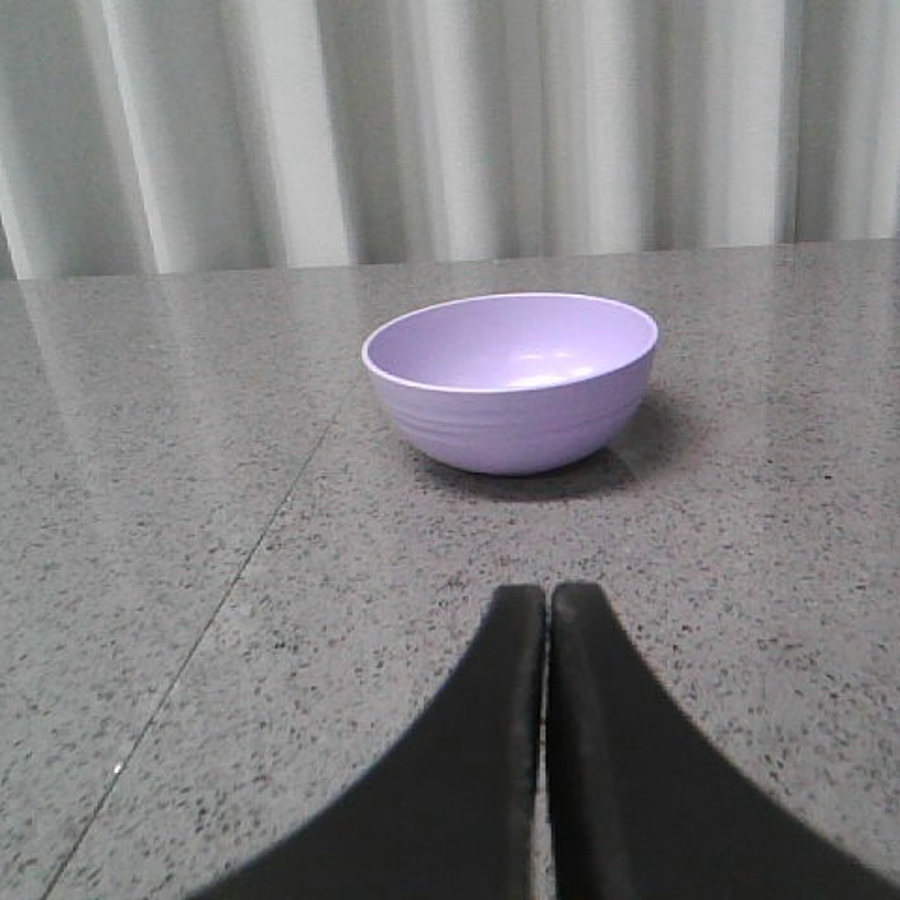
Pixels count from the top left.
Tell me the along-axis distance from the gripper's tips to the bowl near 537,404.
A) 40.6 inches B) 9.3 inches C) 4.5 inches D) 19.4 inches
B)
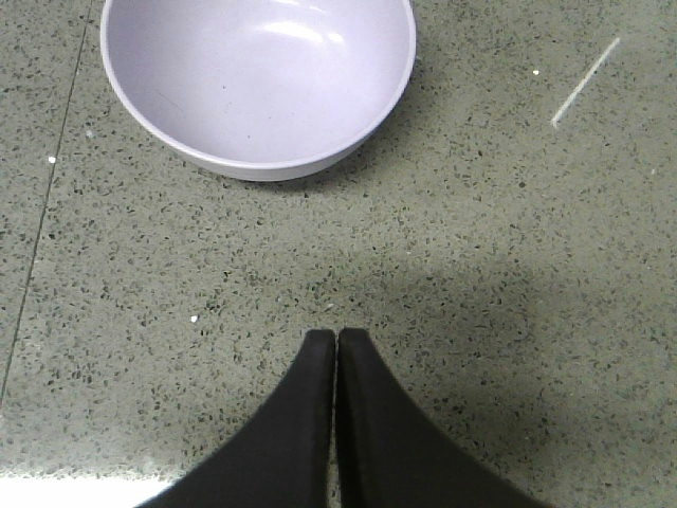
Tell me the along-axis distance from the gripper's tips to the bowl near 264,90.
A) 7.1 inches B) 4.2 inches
A)
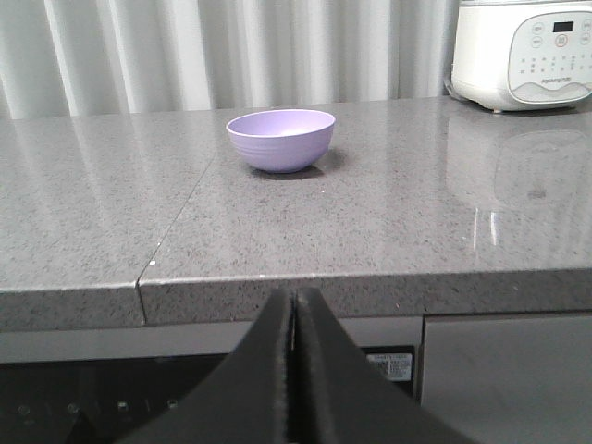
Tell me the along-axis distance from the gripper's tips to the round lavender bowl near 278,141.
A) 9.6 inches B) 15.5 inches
B)
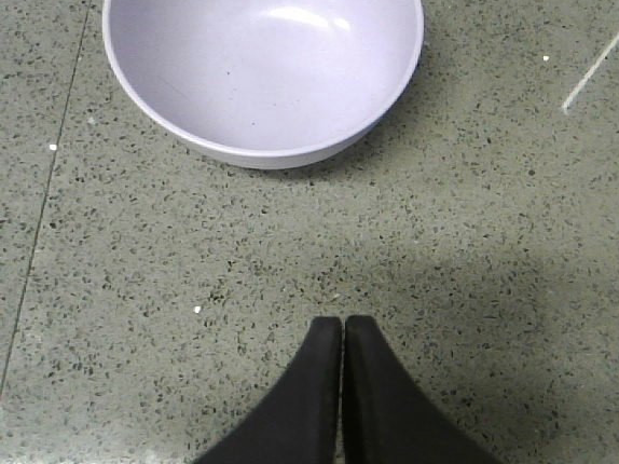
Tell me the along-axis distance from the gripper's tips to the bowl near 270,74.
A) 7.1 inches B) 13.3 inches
A)
